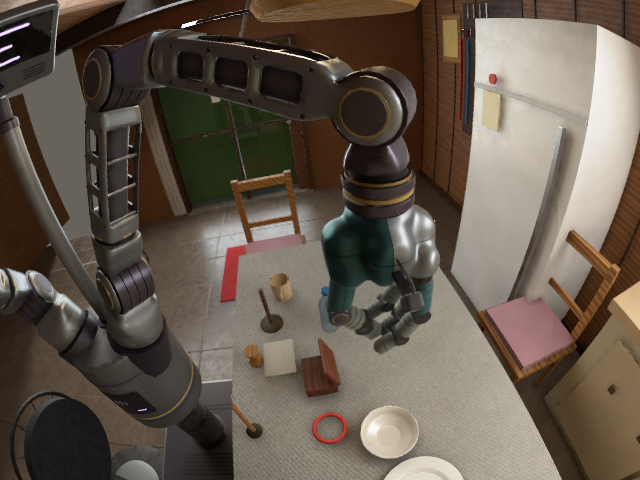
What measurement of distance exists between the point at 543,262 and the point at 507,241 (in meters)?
0.33

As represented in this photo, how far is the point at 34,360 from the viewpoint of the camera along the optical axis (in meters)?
1.87

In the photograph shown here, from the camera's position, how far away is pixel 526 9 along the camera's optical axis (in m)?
1.35

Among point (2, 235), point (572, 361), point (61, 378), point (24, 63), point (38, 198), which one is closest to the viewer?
point (24, 63)

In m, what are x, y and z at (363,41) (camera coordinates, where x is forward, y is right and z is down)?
(2.929, 0.496, -2.264)

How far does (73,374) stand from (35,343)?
913 mm

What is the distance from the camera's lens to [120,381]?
0.67 metres

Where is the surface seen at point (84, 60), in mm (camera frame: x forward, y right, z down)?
(2379, -2791, -2128)

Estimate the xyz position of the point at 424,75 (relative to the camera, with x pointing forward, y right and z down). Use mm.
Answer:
(3171, 1271, -2000)

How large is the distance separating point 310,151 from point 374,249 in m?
3.48

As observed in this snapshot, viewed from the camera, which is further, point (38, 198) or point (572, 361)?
point (572, 361)

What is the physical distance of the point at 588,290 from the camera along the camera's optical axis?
146.6cm

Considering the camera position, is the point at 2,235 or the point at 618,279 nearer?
the point at 618,279

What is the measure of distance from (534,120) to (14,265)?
5958 millimetres

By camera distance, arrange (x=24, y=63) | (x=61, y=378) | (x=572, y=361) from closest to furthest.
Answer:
(x=24, y=63)
(x=572, y=361)
(x=61, y=378)

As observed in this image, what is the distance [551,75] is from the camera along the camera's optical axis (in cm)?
94.5

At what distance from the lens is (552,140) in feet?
3.52

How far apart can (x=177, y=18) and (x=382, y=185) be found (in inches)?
140.12

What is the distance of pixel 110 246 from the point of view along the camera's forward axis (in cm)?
53.4

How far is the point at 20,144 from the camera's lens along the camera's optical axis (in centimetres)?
43.7

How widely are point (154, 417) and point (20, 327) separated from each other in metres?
3.31

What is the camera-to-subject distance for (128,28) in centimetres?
233.7

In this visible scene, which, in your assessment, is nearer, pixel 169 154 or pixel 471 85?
pixel 471 85
